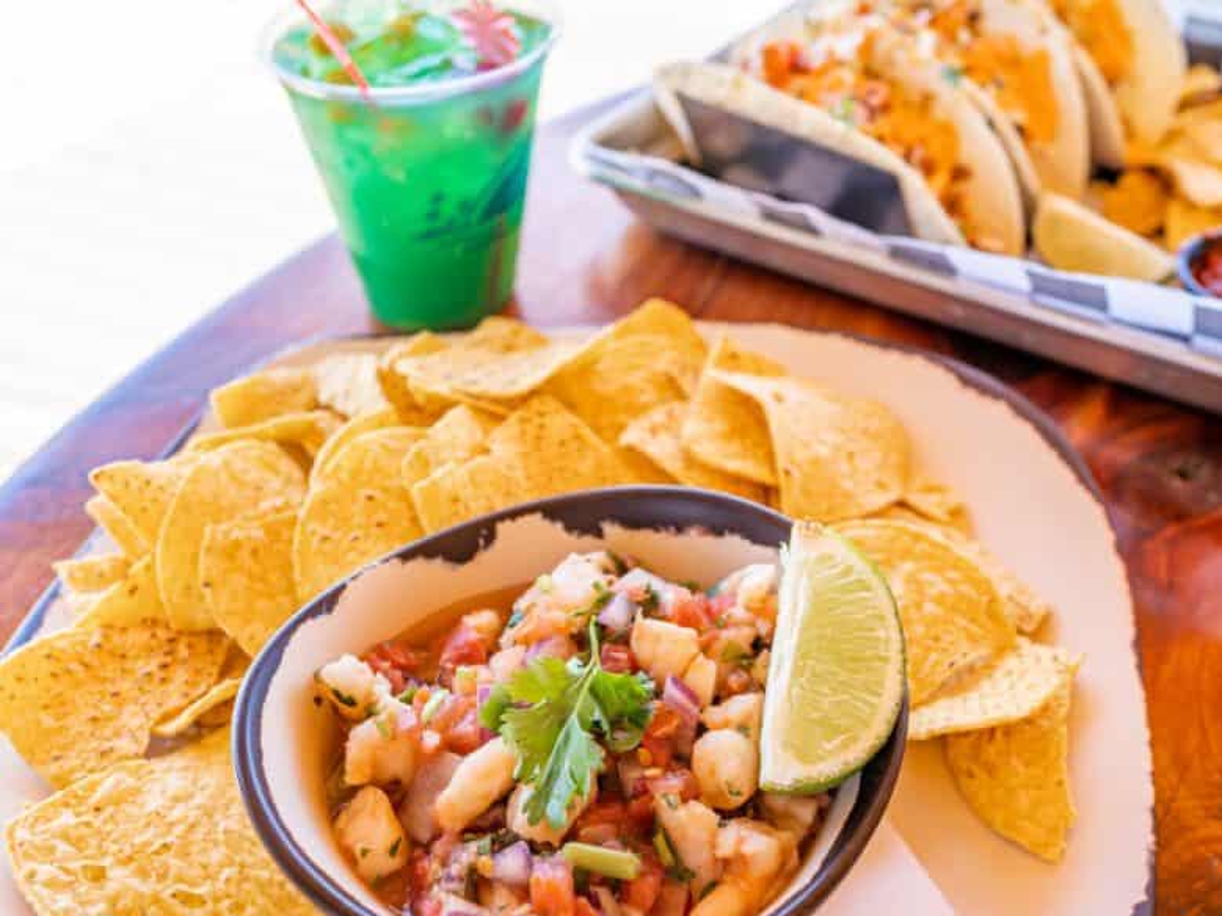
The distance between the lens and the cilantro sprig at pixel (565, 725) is 43 cm.
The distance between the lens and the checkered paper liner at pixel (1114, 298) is 59 cm.
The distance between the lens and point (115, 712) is 48 cm.
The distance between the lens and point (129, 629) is 50 cm.
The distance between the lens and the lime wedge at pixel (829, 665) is 43 cm.
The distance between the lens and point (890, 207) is 66 cm.
